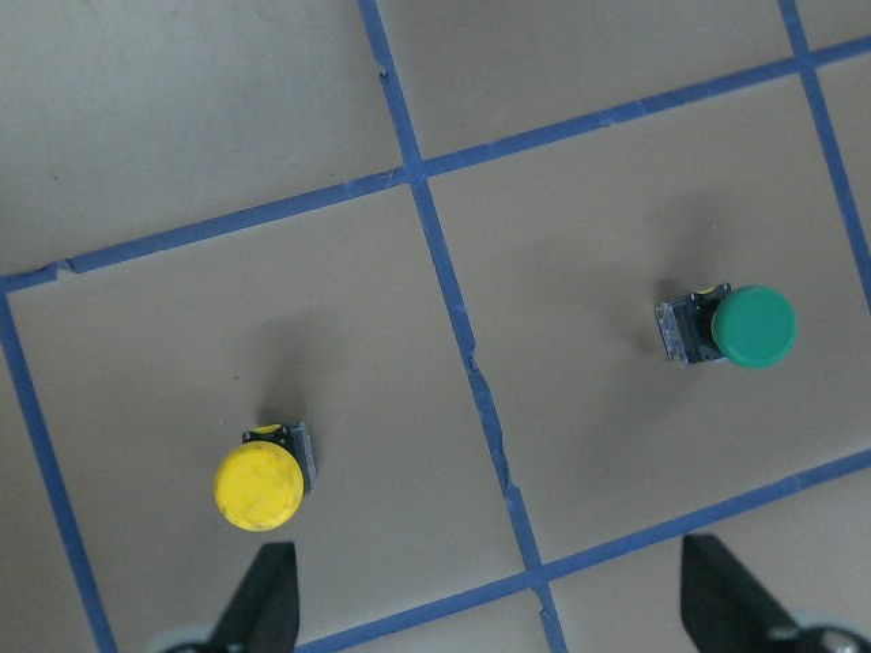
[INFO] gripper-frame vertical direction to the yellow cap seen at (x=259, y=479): Down.
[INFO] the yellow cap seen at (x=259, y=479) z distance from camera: 27.7 centimeters.
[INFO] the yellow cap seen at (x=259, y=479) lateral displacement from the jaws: Left by 9.1 centimeters.
